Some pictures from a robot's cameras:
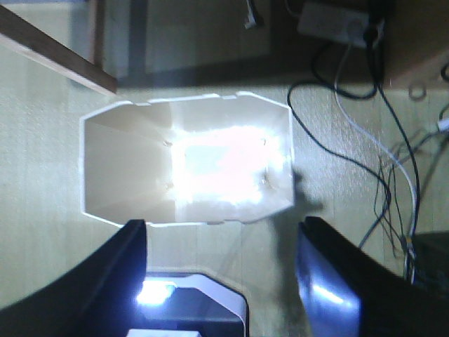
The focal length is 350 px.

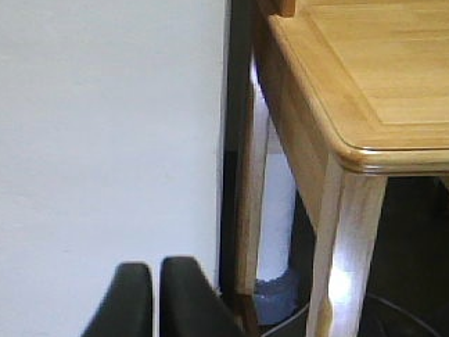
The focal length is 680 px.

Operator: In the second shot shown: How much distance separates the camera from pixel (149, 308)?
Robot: 3.9 in
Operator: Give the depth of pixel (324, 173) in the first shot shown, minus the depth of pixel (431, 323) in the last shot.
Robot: -20.5 in
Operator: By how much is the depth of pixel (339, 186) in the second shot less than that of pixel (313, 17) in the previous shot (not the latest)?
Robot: 14.2 in
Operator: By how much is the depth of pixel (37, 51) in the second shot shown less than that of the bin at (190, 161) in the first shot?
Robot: 6.1 in
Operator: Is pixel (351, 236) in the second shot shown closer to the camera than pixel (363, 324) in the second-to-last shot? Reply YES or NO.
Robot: NO
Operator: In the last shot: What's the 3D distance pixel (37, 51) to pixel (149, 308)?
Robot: 29.0 in
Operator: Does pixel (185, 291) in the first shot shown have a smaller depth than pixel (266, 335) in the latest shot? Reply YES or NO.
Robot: YES
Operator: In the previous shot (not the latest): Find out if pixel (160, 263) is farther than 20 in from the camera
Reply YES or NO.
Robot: YES
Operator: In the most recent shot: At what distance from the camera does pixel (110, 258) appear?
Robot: 37.9 in
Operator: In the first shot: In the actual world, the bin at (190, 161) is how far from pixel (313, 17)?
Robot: 20.4 in
